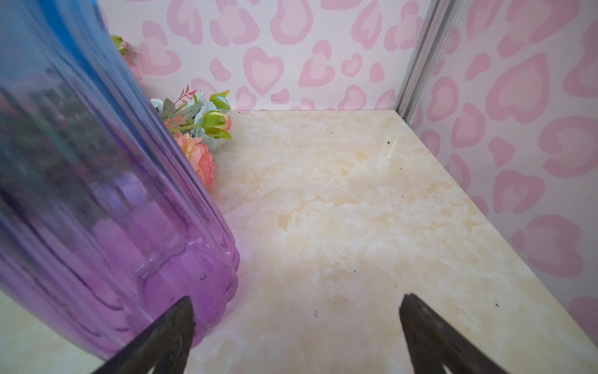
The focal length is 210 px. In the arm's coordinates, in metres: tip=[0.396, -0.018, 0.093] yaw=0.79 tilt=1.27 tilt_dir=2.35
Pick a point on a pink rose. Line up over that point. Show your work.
Pink rose: at (196, 151)
Where the gripper would land: (292, 351)
Error right in the picture ≈ -0.097 m
Error up in the picture ≈ 0.142 m
Picture right, in the arm's axes = (cos(yaw), sin(yaw)) = (cos(0.79), sin(0.79)) = (0.704, 0.710)
Picture up, in the arm's axes = (-sin(yaw), cos(yaw)) = (-0.710, 0.704)
Move = error right · picture right + error up · picture up = -0.097 · (0.704, 0.710) + 0.142 · (-0.710, 0.704) = (-0.169, 0.031) m
New position = tip + move = (0.396, -0.018) + (-0.169, 0.031) = (0.227, 0.013) m
Distance to move = √((-0.169)² + 0.031²) = 0.172 m
Already lined up (within 0.02 m)? 0.172 ≥ 0.02, so no
